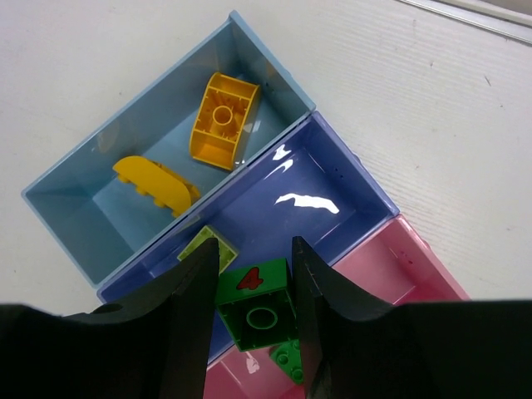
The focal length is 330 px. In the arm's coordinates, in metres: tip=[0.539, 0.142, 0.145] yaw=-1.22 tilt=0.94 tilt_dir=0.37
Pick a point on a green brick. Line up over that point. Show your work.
Green brick: at (255, 307)
Where the gripper would land: (265, 236)
Error right in the image ≈ 0.001 m
Error up in the image ≈ -0.025 m
Image right, in the arm's axes = (cos(yaw), sin(yaw)) = (cos(-1.22), sin(-1.22)) = (0.344, -0.939)
Image up, in the arm's axes = (-sin(yaw), cos(yaw)) = (0.939, 0.344)
Move = error right * image right + error up * image up = 0.001 * (0.344, -0.939) + (-0.025) * (0.939, 0.344) = (-0.023, -0.010) m
Target = tip + move = (0.539, 0.142) + (-0.023, -0.010) = (0.516, 0.132) m
Length of the move = sqrt((-0.023)^2 + (-0.010)^2) = 0.025 m
Lined up before moving (within 0.02 m)? 0.025 >= 0.02, so no
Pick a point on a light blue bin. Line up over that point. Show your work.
Light blue bin: at (102, 224)
Where the gripper would land: (265, 236)
Error right in the image ≈ -0.122 m
Error up in the image ≈ 0.010 m
Image right, in the arm's axes = (cos(yaw), sin(yaw)) = (cos(-1.22), sin(-1.22)) = (0.344, -0.939)
Image up, in the arm's axes = (-sin(yaw), cos(yaw)) = (0.939, 0.344)
Move = error right * image right + error up * image up = -0.122 * (0.344, -0.939) + 0.010 * (0.939, 0.344) = (-0.033, 0.118) m
Target = tip + move = (0.539, 0.142) + (-0.033, 0.118) = (0.506, 0.260) m
Length of the move = sqrt((-0.033)^2 + 0.118^2) = 0.123 m
Lined up before moving (within 0.02 m)? 0.123 >= 0.02, so no
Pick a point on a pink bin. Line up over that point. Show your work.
Pink bin: at (394, 265)
Where the gripper would land: (265, 236)
Error right in the image ≈ 0.099 m
Error up in the image ≈ -0.023 m
Image right, in the arm's axes = (cos(yaw), sin(yaw)) = (cos(-1.22), sin(-1.22)) = (0.344, -0.939)
Image up, in the arm's axes = (-sin(yaw), cos(yaw)) = (0.939, 0.344)
Move = error right * image right + error up * image up = 0.099 * (0.344, -0.939) + (-0.023) * (0.939, 0.344) = (0.012, -0.101) m
Target = tip + move = (0.539, 0.142) + (0.012, -0.101) = (0.551, 0.041) m
Length of the move = sqrt(0.012^2 + (-0.101)^2) = 0.102 m
Lined up before moving (within 0.02 m)? 0.102 >= 0.02, so no
